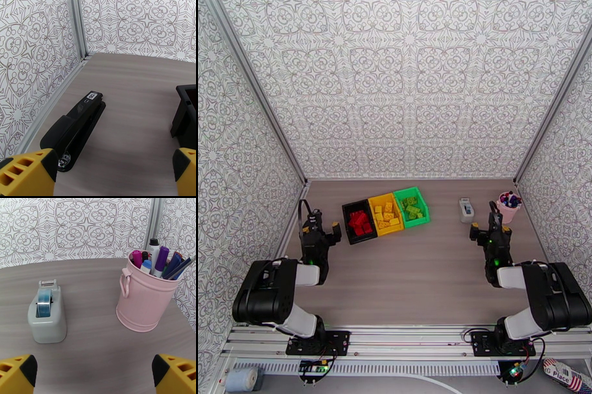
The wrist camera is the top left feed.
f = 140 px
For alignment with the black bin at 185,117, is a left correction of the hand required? nope
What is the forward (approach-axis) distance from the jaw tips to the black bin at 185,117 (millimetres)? roughly 70 millimetres
